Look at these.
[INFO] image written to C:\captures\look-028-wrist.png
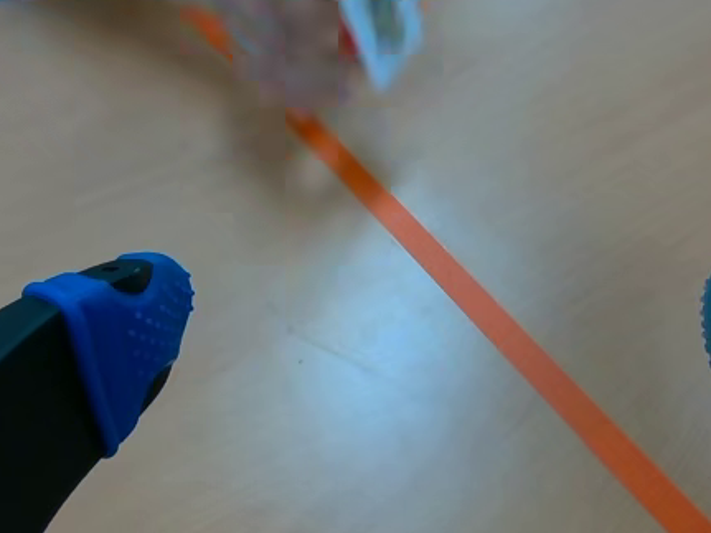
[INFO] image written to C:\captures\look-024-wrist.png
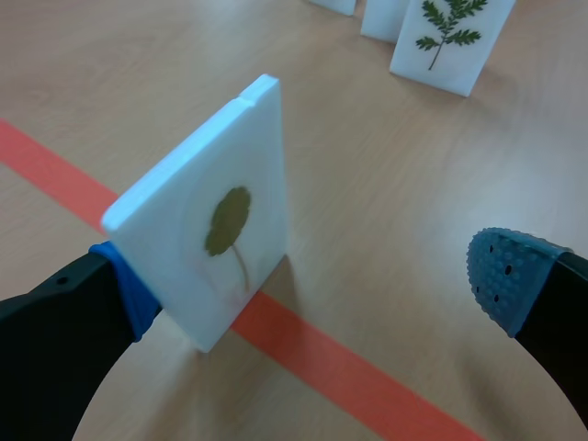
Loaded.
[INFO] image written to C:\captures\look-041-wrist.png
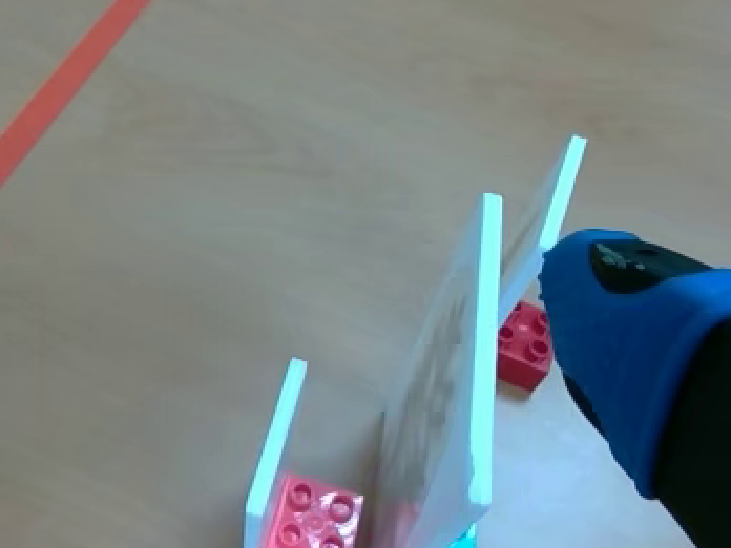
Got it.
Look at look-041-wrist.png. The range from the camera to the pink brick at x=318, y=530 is 0.32 m.
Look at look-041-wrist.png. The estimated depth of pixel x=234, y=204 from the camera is 0.42 m.
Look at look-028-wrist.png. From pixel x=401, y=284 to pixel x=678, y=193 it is 0.20 m.
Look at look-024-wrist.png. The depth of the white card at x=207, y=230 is 0.10 m.
